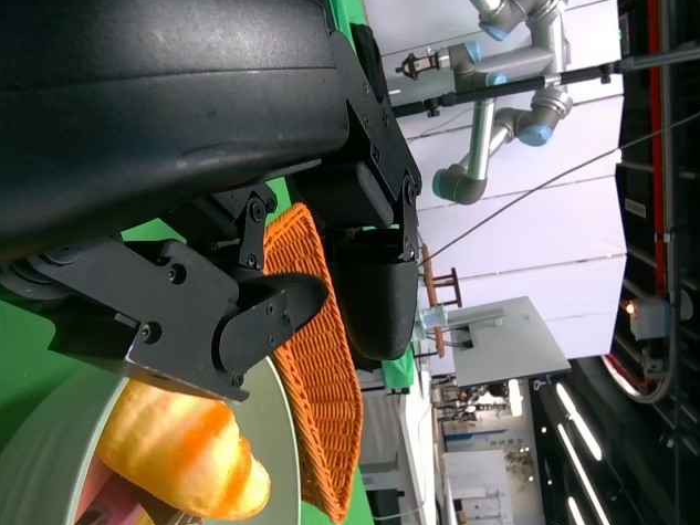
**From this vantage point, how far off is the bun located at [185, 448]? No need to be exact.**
19 centimetres

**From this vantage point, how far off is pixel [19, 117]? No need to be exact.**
5 centimetres

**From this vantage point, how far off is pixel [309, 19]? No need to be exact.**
8 centimetres

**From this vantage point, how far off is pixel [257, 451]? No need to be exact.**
33 centimetres

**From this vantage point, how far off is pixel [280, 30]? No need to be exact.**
8 centimetres

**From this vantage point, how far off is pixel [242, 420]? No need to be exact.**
32 centimetres

